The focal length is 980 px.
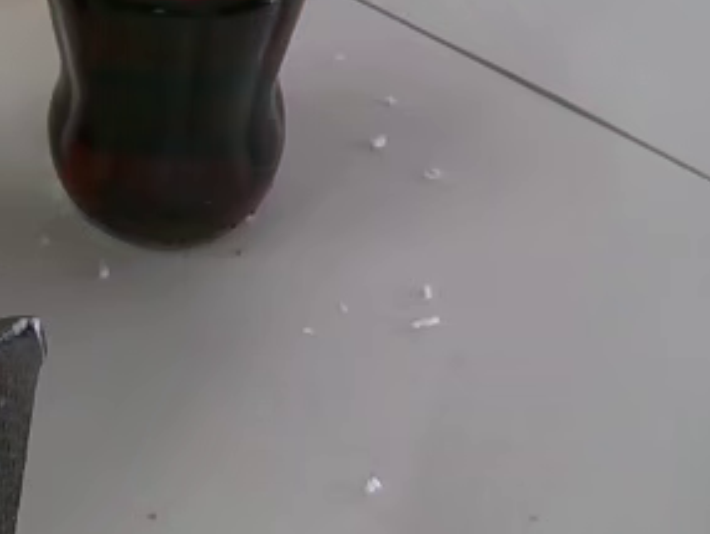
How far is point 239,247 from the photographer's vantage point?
0.263m

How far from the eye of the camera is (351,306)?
0.260m

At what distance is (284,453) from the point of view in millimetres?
230

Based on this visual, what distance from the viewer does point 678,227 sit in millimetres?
309

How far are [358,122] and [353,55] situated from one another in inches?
1.16

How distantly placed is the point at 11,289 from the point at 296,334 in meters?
0.073

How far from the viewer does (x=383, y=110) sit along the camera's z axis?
0.307 meters

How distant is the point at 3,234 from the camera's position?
247 millimetres

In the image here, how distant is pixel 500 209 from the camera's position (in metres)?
0.295

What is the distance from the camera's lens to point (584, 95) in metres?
0.335

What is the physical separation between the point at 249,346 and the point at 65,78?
0.079 m

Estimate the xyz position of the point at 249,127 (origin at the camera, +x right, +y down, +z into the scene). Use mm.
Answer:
(-25, -33, 230)

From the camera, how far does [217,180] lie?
9.22 inches

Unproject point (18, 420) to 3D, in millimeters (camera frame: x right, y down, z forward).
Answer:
(-32, 15, 91)

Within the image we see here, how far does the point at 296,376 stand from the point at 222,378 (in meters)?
0.019

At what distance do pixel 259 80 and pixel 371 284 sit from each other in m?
0.070

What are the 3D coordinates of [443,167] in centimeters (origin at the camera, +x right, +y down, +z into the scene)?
(2.6, -3.0, 29.9)

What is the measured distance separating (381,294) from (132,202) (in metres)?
0.072
